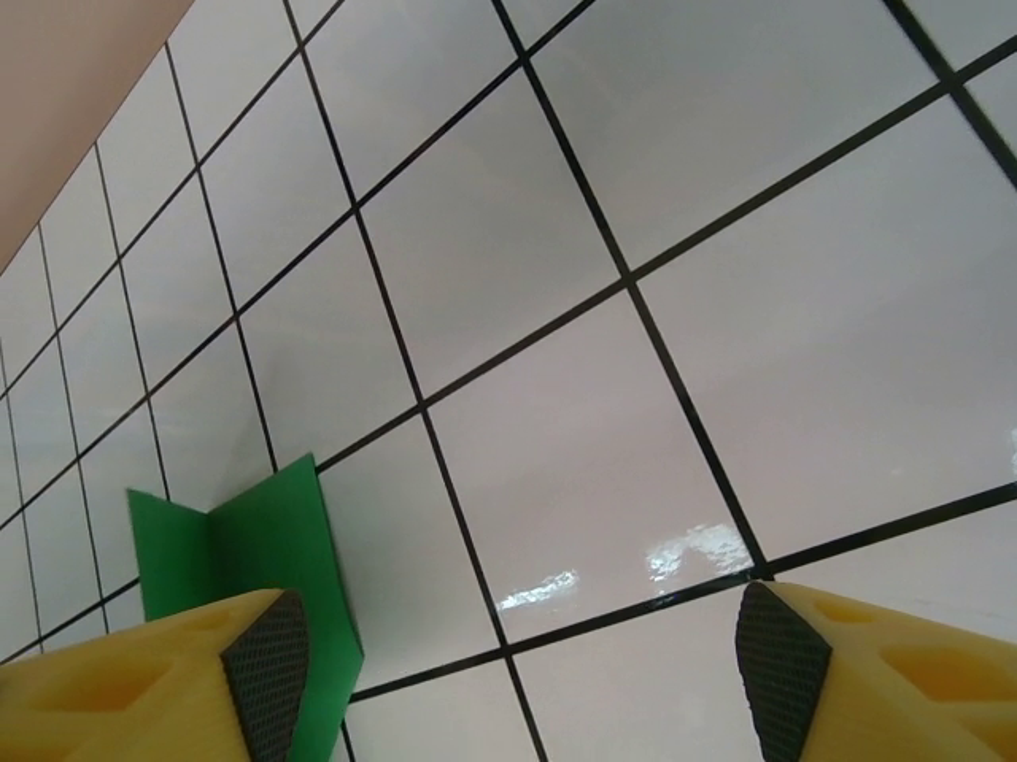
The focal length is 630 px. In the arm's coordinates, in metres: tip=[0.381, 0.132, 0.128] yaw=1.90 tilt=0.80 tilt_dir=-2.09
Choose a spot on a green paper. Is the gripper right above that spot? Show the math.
Green paper: at (266, 538)
Where the gripper would land: (738, 533)
Error right in the picture ≈ -0.227 m
Error up in the picture ≈ -0.013 m
Picture right, in the arm's axes = (cos(yaw), sin(yaw)) = (cos(1.90), sin(1.90)) = (-0.323, 0.946)
Picture up, in the arm's axes = (-sin(yaw), cos(yaw)) = (-0.946, -0.323)
Move = error right × picture right + error up × picture up = -0.227 × (-0.323, 0.946) + (-0.013) × (-0.946, -0.323) = (0.086, -0.211) m
Target = tip + move = (0.381, 0.132) + (0.086, -0.211) = (0.467, -0.079) m
Distance to move = √(0.086² + (-0.211)²) = 0.228 m
Lined up (within 0.02 m)? 0.228 ≥ 0.02, so no
